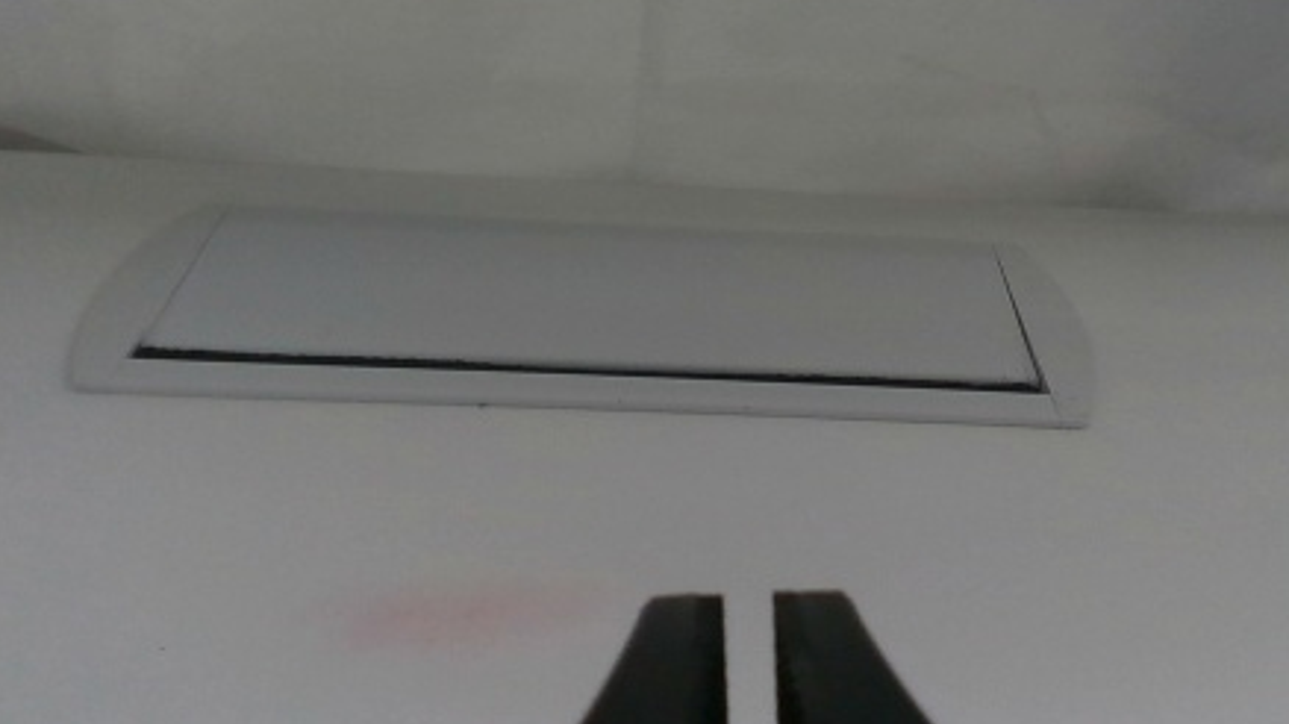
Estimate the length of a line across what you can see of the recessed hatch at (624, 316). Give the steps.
True size ≈ 34.3 cm
Endpoints: (98, 297), (1080, 333)
Size in the image = √((1080 − 98)² + (333 − 297)²) = 983 px
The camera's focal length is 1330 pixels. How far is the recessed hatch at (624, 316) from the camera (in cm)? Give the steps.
Distance from the camera = focal length × true size ÷ size in the image = 1330 × 34.3 ÷ 983 = 46.4 cm
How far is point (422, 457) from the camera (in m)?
0.395
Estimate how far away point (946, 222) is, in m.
0.560
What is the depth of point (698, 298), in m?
0.484
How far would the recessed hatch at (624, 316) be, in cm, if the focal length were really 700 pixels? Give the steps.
Distance from the camera = focal length × true size ÷ size in the image = 700 × 34.3 ÷ 983 = 24.4 cm
